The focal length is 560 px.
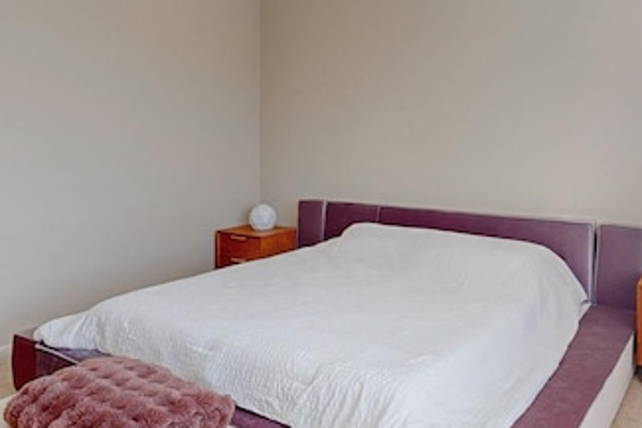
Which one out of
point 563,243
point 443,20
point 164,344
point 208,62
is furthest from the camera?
point 208,62

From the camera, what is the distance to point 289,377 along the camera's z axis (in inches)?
77.7

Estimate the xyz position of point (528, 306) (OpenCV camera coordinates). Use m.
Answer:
(0.95, 0.41, 2.51)

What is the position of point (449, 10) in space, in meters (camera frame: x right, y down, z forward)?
(0.88, -1.39, 3.58)

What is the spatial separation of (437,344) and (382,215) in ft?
6.21

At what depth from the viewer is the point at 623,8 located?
288 centimetres

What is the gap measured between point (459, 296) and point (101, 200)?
253 cm

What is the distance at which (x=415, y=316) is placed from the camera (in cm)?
239

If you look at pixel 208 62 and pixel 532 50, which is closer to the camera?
pixel 532 50

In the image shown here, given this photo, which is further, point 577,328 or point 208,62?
point 208,62

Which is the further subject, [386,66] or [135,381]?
[386,66]

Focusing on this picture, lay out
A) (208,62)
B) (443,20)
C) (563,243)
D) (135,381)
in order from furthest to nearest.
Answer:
(208,62) → (443,20) → (563,243) → (135,381)

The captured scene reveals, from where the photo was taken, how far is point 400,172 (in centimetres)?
397

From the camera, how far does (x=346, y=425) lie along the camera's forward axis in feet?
5.86

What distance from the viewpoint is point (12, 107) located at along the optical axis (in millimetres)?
3475

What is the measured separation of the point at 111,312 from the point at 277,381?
96 cm

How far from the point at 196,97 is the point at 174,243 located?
44.4 inches

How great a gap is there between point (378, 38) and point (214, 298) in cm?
230

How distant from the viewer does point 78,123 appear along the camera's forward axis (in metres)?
3.78

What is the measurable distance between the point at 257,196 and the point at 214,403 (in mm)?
3233

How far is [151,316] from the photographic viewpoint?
8.09 feet

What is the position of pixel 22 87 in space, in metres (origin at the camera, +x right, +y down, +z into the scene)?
(-1.75, -0.78, 3.50)

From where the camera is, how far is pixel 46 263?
12.3 feet
